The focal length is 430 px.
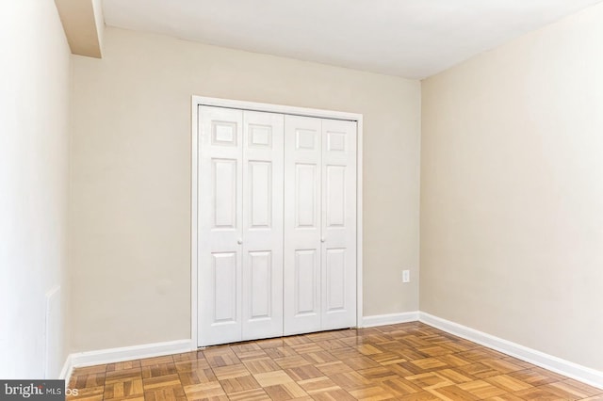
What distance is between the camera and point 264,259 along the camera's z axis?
12.0ft

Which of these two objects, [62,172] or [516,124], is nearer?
[62,172]

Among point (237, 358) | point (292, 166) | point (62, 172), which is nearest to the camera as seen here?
point (62, 172)

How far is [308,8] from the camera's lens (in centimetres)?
286

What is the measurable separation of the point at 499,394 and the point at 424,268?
1.76m

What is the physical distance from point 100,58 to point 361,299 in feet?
9.85

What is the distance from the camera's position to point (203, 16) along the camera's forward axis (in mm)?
2996

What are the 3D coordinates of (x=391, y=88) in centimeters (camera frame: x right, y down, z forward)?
(90, -112, 425)

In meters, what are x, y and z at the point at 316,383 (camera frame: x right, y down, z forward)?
(0.09, 1.19, 2.75)

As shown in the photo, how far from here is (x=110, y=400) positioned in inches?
98.5

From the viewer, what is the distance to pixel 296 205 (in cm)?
382

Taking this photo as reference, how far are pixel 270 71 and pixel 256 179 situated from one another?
0.96m

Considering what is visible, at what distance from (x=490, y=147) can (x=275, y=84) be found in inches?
74.7

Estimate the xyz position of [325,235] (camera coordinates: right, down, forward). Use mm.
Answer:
(223, 328, 3941)

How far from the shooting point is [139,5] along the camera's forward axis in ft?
9.30

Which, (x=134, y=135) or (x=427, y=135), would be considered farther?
(x=427, y=135)

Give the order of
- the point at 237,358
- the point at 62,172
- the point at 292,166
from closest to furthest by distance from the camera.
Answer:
the point at 62,172
the point at 237,358
the point at 292,166

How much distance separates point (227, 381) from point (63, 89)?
214 centimetres

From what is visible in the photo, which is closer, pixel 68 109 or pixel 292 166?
pixel 68 109

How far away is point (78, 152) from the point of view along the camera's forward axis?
306 centimetres

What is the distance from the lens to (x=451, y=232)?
3.94 metres

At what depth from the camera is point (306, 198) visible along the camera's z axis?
152 inches

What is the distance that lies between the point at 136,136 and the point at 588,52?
3219 millimetres
